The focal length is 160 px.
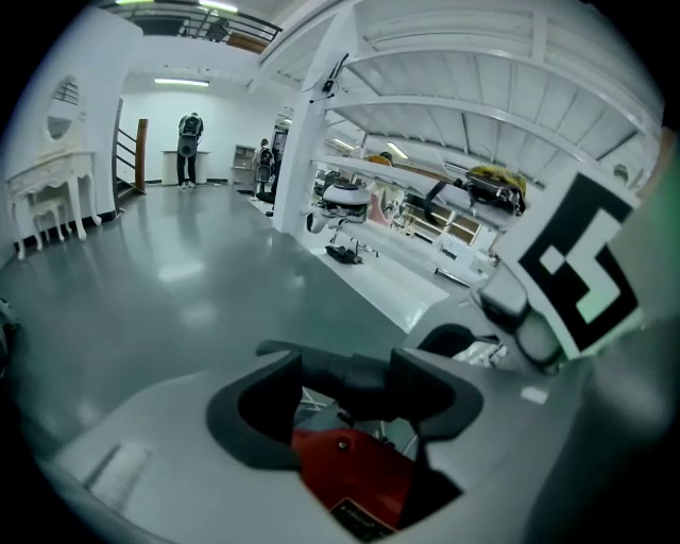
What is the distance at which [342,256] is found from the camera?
1.488m

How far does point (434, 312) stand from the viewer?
0.143 meters

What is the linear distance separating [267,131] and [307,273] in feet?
15.697

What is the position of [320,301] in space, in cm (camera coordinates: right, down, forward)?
(-12.7, 15.4, 81.7)

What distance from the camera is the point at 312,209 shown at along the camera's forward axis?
3.829 ft

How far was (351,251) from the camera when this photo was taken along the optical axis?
1.656m

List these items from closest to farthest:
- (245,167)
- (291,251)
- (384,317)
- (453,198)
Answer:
(453,198) → (384,317) → (291,251) → (245,167)

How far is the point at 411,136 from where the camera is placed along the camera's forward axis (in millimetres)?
1028

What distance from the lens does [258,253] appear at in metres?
1.027

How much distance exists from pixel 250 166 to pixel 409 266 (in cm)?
473.7

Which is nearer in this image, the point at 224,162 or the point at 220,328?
the point at 220,328

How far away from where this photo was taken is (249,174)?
11.271ft

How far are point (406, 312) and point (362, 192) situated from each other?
0.932 metres

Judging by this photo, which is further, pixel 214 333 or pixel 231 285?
pixel 231 285

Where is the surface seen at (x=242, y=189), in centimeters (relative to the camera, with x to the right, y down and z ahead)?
(-269.6, -217.6, 354.8)

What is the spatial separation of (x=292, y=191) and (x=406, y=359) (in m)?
1.427

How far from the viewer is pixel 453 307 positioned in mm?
127

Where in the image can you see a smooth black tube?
(356, 372)
